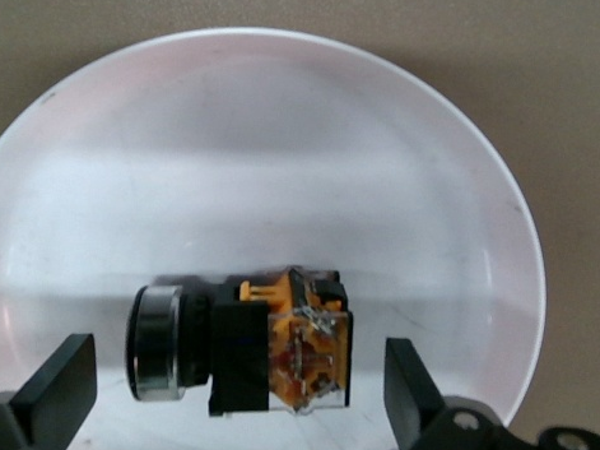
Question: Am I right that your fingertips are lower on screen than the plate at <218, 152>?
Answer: Yes.

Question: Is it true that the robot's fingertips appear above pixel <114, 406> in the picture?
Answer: Yes.

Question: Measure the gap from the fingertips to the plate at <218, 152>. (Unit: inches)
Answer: The plate at <218, 152> is 2.6 inches away.

